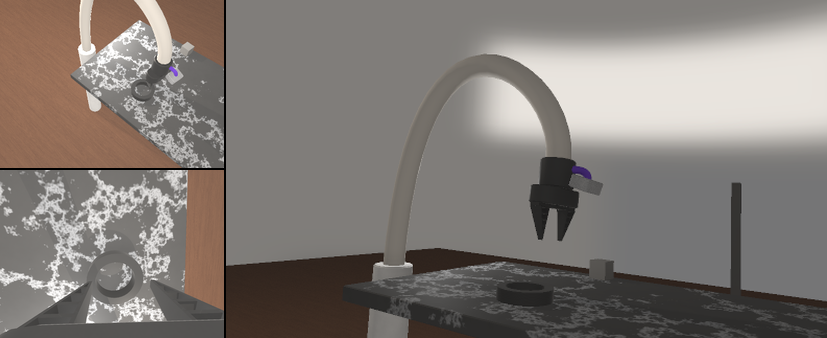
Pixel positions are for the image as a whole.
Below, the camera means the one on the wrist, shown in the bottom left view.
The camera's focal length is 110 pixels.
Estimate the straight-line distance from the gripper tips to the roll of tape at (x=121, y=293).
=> Approximately 13.4 centimeters.
